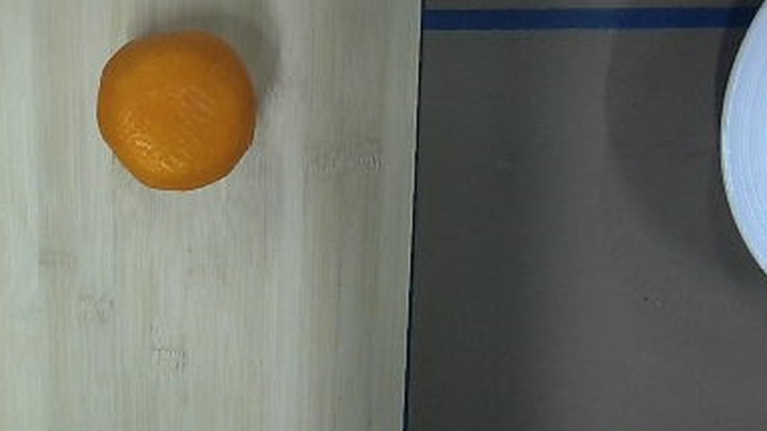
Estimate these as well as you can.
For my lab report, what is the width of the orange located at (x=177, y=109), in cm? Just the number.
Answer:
6.9
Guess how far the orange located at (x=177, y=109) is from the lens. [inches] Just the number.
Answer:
15.2
